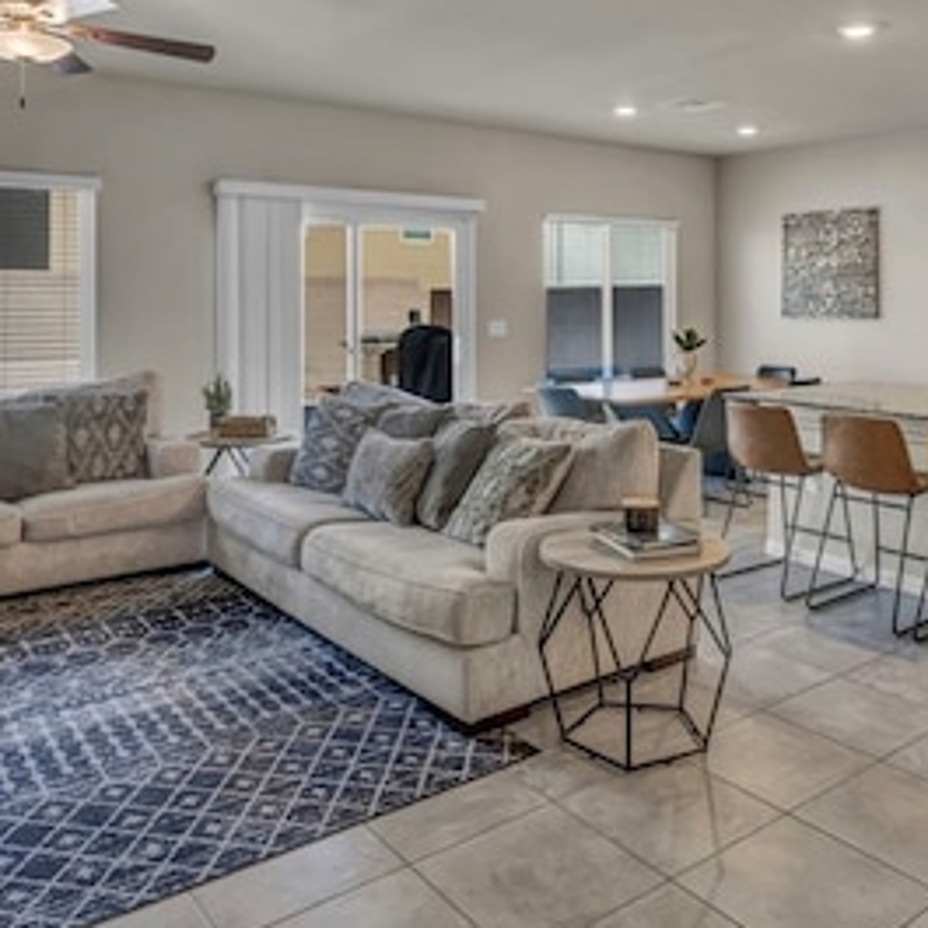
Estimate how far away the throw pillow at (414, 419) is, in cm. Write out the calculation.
Endpoints: (378, 417), (454, 417)
Physical span ≈ 34.2 cm
Span in pixels = 454 − 378 = 76 px
Focal length ≈ 1020 px
Distance from the camera = focal length × physical span / span in pixels = 1020 × 34.2 / 76 = 459.0 cm
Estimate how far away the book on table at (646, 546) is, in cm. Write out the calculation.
Endpoints: (594, 539), (701, 534)
Physical span ≈ 33.1 cm
Span in pixels = √((701 − 594)² + (539 − 534)²) = 107 px
Distance from the camera = focal length × physical span / span in pixels = 1020 × 33.1 / 107 = 315.5 cm
